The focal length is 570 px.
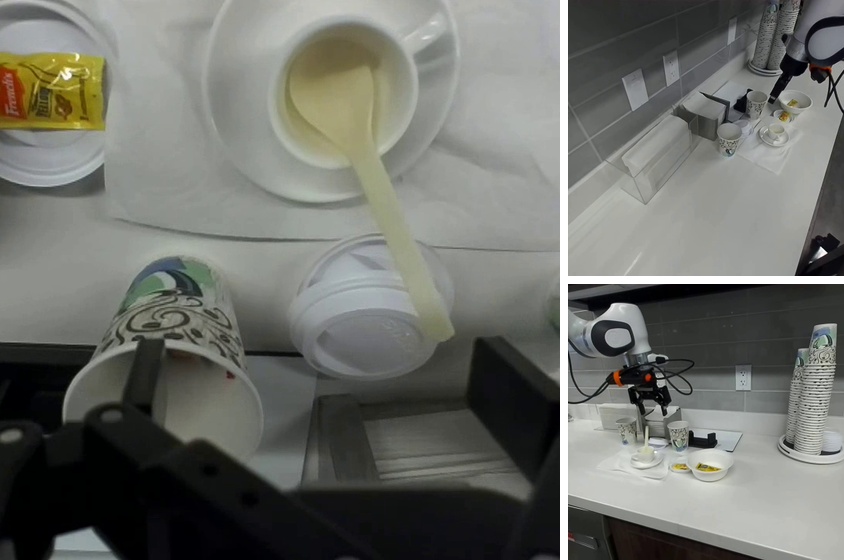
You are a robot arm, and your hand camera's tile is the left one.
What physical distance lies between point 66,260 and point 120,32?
134mm

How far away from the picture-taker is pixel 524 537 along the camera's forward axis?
7.8 centimetres

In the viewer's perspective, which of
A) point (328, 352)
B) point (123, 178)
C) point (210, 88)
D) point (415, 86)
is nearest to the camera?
point (415, 86)

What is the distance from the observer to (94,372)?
233 millimetres

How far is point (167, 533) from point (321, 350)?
0.827 ft

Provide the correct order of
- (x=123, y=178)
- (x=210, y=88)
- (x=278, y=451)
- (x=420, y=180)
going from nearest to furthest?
(x=210, y=88) → (x=123, y=178) → (x=420, y=180) → (x=278, y=451)

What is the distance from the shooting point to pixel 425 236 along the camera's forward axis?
0.335 meters

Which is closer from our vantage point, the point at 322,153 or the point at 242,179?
the point at 322,153

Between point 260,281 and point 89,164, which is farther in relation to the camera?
point 260,281

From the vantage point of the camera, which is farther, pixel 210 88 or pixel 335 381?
pixel 335 381

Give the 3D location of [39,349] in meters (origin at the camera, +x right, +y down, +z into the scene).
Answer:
(-0.155, 0.044, 0.352)

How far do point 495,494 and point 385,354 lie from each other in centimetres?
24.6

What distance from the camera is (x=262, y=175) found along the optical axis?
0.297m

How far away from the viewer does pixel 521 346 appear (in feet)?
1.260

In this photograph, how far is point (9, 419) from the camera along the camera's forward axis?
1.100ft

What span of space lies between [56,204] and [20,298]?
2.77 inches

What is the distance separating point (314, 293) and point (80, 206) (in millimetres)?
141

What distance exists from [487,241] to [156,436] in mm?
279

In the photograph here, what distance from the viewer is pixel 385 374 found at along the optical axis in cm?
35.9

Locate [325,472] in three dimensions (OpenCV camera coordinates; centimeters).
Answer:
(2.8, 12.5, 37.8)

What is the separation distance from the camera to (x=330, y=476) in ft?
1.164

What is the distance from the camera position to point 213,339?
0.245 metres

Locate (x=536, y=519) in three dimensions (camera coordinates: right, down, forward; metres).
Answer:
(0.034, 0.032, 0.081)
